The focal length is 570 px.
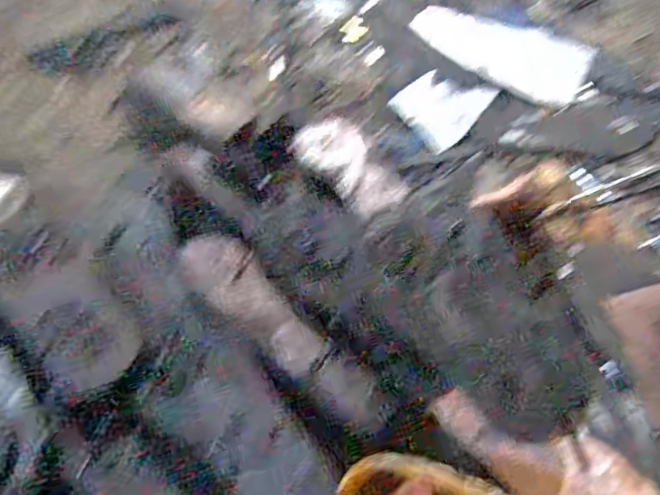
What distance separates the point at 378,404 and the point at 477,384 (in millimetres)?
97

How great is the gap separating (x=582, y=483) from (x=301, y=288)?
315 millimetres

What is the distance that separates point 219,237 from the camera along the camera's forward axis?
63.4 cm

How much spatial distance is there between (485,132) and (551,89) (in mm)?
138

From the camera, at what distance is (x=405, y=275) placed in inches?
22.55

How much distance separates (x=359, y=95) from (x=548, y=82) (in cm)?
28.1

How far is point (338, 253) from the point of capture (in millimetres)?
598

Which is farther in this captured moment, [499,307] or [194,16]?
[194,16]

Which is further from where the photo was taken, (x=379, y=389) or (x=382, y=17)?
(x=382, y=17)

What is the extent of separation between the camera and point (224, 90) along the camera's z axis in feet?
2.712

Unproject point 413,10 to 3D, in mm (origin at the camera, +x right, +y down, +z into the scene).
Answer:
(135, -382, 894)

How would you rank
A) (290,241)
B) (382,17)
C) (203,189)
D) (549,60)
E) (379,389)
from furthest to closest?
(382,17)
(549,60)
(203,189)
(290,241)
(379,389)

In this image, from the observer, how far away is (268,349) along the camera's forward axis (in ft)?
1.728

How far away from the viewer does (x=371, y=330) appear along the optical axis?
1.791 ft

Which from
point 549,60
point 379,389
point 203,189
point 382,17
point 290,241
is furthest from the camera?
point 382,17

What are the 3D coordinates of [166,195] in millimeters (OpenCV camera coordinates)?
(-188, -61, 694)

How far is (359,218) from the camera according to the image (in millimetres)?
627

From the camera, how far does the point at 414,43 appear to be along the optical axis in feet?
2.822

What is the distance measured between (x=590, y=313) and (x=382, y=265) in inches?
8.86

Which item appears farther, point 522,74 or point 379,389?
point 522,74

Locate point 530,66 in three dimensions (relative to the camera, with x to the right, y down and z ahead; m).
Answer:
(0.300, -0.271, 0.812)

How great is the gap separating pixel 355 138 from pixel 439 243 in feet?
0.728

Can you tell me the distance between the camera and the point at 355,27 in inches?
35.89
